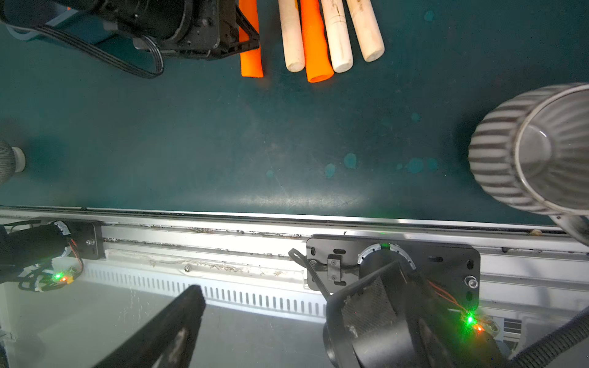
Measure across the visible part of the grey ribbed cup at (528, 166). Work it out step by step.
True span ≈ 9.3 cm
Edges: (528, 91), (528, 211)
Apparent span = 211 - 91 = 120 px
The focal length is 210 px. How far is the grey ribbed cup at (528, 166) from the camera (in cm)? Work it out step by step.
Depth = focal length * true span / apparent span = 210 * 9.3 / 120 = 16.3 cm
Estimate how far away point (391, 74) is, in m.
0.24
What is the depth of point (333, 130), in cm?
26.1
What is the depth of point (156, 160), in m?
0.34
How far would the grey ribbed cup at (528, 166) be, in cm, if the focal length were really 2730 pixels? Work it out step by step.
Depth = focal length * true span / apparent span = 2730 * 9.3 / 120 = 211.6 cm
